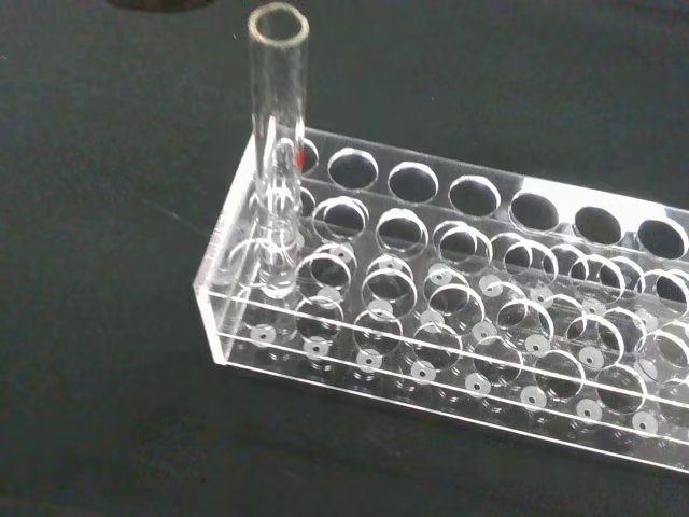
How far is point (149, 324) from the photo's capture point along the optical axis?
29.3 cm

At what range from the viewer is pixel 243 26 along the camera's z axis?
1.273 feet

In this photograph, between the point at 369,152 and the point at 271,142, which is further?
the point at 369,152

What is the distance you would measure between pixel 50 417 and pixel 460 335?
169 millimetres

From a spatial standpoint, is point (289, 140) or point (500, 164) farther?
point (500, 164)

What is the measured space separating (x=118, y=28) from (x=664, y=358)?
33.0 cm

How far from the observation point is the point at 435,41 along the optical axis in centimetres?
39.3

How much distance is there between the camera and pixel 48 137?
1.112 feet

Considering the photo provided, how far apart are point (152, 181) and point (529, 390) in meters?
0.205

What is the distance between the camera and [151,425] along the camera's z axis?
272 mm

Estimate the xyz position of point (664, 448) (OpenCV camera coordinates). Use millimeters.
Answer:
(133, 79, 278)

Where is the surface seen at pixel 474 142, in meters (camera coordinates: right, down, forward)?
(0.068, -0.064, 0.357)

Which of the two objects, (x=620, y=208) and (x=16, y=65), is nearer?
(x=620, y=208)

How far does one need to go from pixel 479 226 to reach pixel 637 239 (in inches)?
2.35

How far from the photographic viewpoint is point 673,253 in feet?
0.898

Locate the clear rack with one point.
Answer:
(452, 312)

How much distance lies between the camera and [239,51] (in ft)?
1.241

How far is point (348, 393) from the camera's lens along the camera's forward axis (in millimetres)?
284
